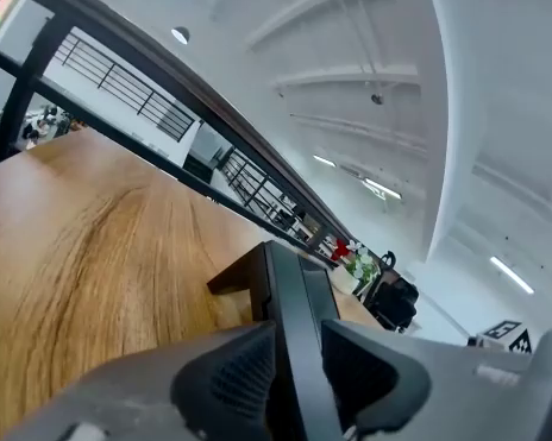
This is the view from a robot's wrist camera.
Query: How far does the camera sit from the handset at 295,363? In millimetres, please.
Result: 109
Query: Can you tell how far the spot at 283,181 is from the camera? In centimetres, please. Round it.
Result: 67
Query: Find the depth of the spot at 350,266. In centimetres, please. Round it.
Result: 63
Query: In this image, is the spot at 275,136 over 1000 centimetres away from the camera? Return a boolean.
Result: False
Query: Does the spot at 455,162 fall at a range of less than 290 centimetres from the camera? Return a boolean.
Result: True
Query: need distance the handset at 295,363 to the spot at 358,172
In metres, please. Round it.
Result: 5.26
